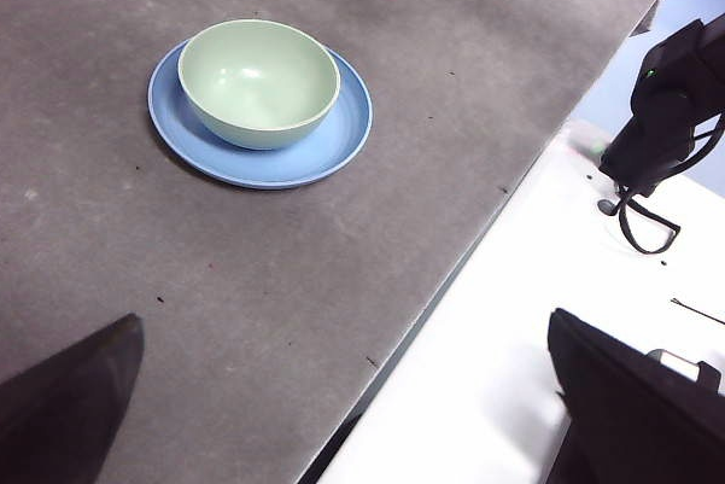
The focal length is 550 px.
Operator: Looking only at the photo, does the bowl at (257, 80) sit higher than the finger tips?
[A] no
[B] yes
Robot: [B]
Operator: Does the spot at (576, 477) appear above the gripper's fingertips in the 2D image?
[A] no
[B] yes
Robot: [A]
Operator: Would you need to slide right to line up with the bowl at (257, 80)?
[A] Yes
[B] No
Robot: [B]
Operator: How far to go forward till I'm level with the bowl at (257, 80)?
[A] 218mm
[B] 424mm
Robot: [B]
